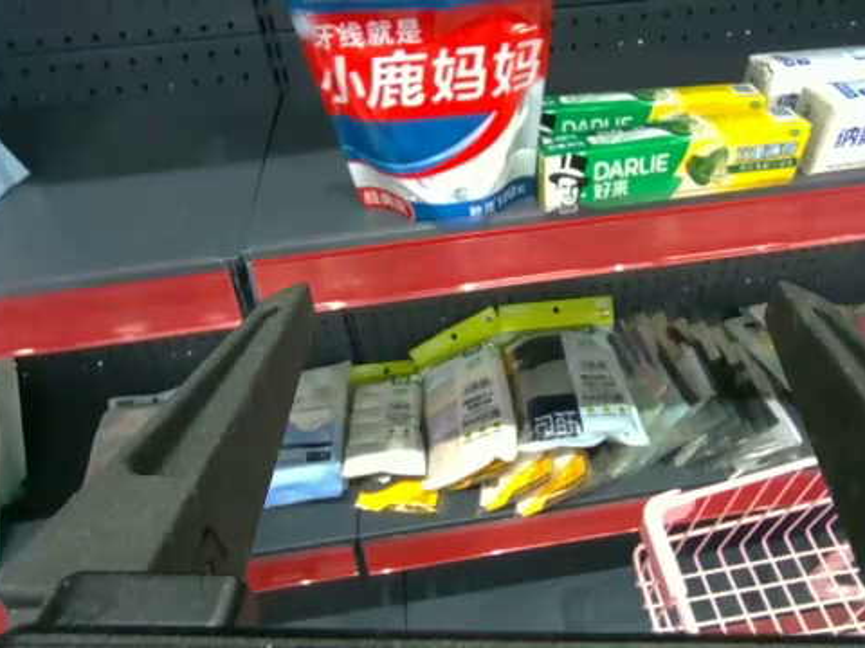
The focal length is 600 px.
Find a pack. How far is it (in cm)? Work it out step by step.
Position in the image: (427, 69)
Edges: (328, 110), (539, 110)
Apparent size = 539 − 328 = 211 px
Real size ≈ 13.1 cm
Distance from the camera = focal length × real size / apparent size = 600 × 13.1 / 211 = 37.3 cm
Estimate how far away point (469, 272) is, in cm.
41.0
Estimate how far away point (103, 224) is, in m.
0.43
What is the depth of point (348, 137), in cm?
38.0
